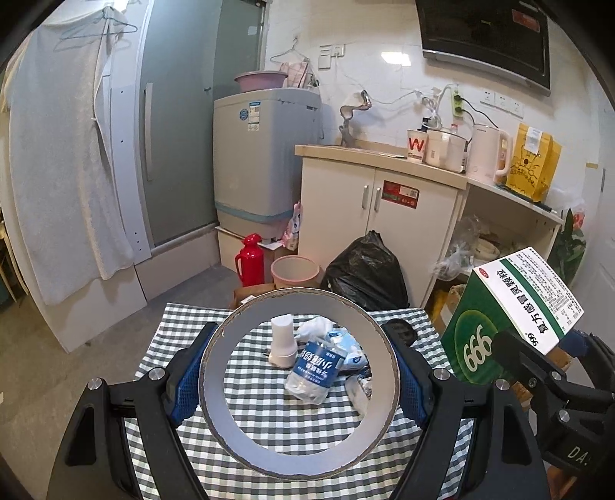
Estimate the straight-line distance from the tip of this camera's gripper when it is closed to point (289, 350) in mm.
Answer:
240

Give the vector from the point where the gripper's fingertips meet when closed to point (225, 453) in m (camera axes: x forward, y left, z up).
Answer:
(0.097, 0.096, -0.214)

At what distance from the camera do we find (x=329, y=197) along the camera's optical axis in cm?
101.7

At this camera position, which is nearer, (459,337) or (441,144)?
(459,337)

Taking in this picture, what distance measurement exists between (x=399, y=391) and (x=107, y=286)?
1308mm

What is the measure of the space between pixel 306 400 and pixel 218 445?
0.460 ft

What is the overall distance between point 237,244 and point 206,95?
0.919m

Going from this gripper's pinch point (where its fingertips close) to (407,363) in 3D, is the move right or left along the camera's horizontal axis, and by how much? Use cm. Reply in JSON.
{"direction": "right", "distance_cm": 4.2}

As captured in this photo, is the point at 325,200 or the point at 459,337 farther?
the point at 325,200

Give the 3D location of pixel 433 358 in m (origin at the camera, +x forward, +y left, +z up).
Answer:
(0.365, -0.251, -0.175)

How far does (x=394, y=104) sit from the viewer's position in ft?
3.227

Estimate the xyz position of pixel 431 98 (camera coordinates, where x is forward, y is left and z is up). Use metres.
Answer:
(0.838, -0.674, 0.836)

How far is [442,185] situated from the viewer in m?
0.714

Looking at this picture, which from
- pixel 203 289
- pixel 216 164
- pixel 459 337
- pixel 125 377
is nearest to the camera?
pixel 459 337

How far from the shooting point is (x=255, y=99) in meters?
0.869

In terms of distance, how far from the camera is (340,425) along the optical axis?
0.275 meters

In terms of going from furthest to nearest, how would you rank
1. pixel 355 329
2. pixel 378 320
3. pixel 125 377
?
pixel 125 377, pixel 378 320, pixel 355 329

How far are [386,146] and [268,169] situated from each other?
65.4 cm

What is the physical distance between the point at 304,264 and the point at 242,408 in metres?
0.955

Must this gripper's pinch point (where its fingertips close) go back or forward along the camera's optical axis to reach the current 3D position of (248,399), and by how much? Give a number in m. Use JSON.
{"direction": "forward", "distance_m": 0.176}

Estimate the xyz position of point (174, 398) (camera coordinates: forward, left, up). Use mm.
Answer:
(62, 42, -45)

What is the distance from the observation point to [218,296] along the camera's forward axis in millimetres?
1294

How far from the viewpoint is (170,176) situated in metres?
1.080

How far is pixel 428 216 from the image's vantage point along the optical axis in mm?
796

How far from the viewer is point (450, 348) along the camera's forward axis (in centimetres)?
35.2

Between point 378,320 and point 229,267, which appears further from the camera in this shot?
point 229,267

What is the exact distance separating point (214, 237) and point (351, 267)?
3.088ft
